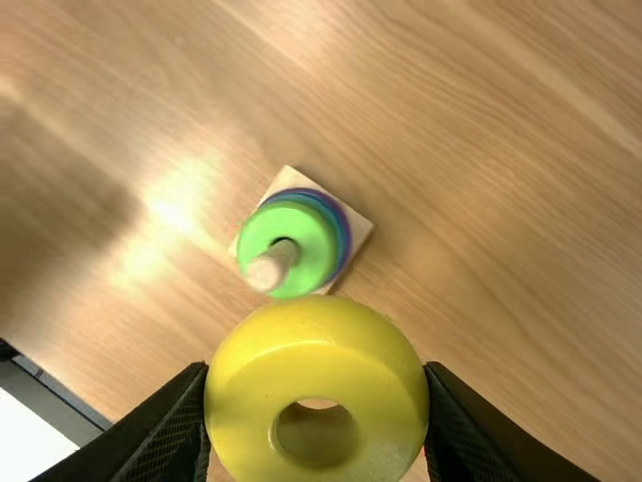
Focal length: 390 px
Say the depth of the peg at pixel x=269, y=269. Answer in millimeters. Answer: I'd say 137 mm.
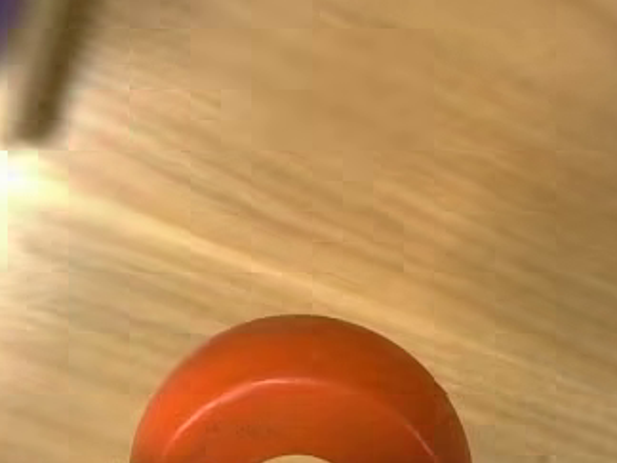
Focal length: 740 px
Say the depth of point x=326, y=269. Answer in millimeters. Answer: I'd say 222 mm.
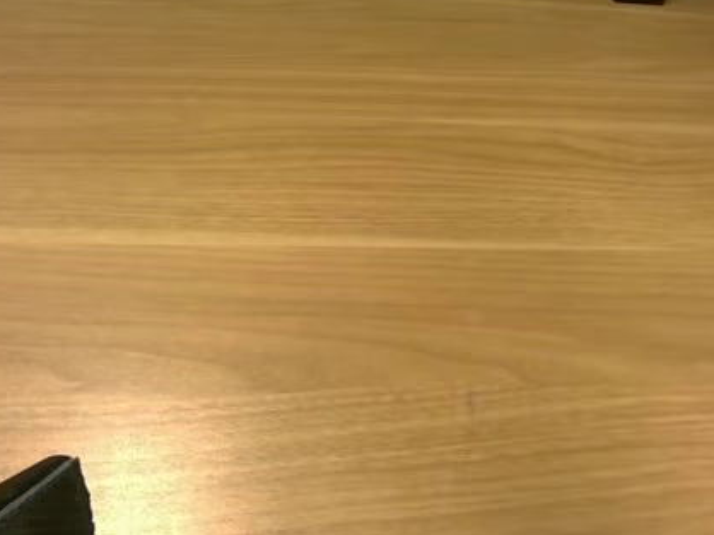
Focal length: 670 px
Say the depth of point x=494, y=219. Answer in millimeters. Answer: I'd say 329 mm.
